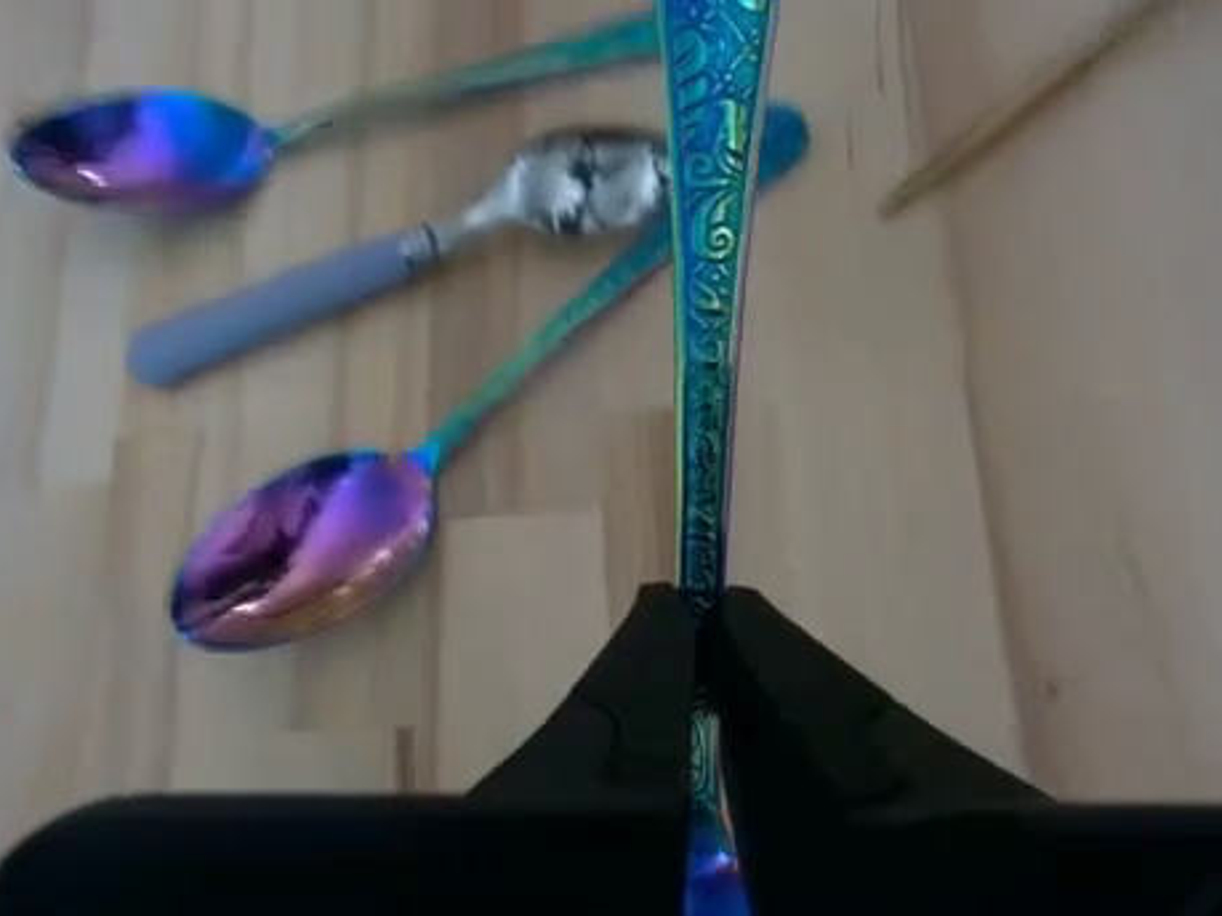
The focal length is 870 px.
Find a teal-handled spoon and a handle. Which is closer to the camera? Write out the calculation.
Teal-handled spoon: pixel (320, 536), depth ≈ 20.1 cm
Handle: pixel (267, 310), depth ≈ 23.8 cm
Compare the depths: 20.1 < 23.8
Closer: teal-handled spoon
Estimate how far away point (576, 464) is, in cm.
22.3
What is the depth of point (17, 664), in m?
0.228
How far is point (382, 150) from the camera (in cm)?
25.4
